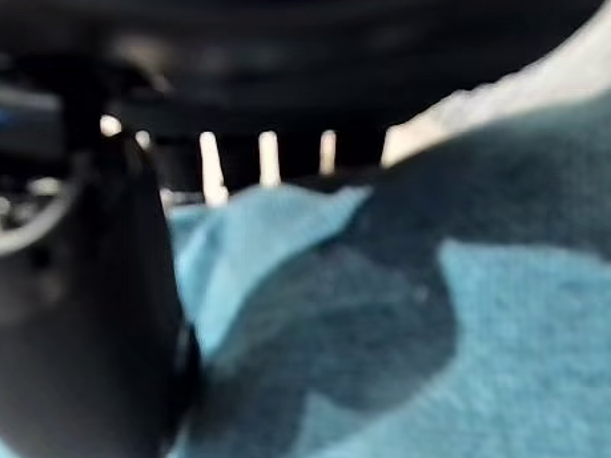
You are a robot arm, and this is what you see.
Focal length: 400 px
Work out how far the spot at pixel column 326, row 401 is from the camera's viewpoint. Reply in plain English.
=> That's 8.9 cm.
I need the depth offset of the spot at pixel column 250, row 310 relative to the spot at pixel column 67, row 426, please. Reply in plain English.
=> Roughly 2.8 cm farther from the camera.
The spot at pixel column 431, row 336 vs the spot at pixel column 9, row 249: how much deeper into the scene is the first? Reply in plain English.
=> The spot at pixel column 431, row 336 is farther by 4.2 cm.
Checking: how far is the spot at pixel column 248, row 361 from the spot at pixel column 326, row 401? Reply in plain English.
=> Roughly 1.9 cm.
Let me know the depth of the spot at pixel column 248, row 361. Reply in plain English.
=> The camera is 8.7 cm from the spot at pixel column 248, row 361.
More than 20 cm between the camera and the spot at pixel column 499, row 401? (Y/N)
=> N.
